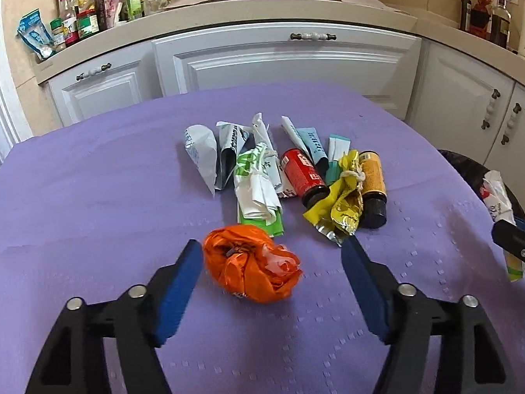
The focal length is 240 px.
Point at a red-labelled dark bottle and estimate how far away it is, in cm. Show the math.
Position in the image: (303, 174)
Endpoints: (290, 184), (314, 169)
Span in the image = sqrt((314 - 290)^2 + (184 - 169)^2) = 28 px
Real span ≈ 2.3 cm
Depth = focal length * real span / span in the image = 240 * 2.3 / 28 = 19.7 cm
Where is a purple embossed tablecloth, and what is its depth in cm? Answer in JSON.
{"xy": [74, 213], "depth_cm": 18.6}
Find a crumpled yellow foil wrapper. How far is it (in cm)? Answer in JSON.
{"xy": [340, 205], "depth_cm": 16.1}
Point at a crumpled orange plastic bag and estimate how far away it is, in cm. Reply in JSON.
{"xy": [253, 263], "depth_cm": 11.7}
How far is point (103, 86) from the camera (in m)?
0.511
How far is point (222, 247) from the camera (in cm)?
12.6
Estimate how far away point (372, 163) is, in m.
0.193
